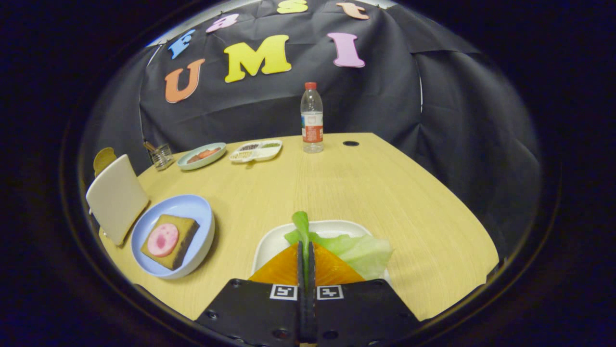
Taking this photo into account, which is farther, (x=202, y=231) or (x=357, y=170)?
(x=357, y=170)

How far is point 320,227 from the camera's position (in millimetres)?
204

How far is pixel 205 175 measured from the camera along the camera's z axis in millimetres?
396

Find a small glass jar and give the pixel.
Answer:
(161,154)

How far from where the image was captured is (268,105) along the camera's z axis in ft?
2.26

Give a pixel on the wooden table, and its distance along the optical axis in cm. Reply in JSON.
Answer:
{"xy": [365, 193], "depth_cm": 28.4}

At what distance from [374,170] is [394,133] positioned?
1.966ft

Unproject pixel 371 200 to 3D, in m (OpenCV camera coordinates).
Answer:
(0.108, 0.050, 0.265)

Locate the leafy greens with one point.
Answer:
[361,251]

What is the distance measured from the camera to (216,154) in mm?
468

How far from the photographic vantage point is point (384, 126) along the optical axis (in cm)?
77.3

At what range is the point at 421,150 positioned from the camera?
2.416 ft

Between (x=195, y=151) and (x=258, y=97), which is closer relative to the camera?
(x=195, y=151)

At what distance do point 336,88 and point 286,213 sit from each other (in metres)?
0.74

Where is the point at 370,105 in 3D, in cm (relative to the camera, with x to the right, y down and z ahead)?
(31.7, -44.0, 71.9)

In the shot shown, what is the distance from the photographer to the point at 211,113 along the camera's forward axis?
0.66 metres

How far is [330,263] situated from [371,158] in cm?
38.7

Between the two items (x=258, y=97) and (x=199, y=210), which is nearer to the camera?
(x=199, y=210)

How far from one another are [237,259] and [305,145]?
40.2 cm

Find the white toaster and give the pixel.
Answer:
[118,197]

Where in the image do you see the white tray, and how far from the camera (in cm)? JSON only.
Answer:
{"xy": [268, 243], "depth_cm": 18.3}

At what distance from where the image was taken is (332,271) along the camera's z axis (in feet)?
0.29

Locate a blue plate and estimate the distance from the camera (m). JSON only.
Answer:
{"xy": [192, 206], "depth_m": 0.236}
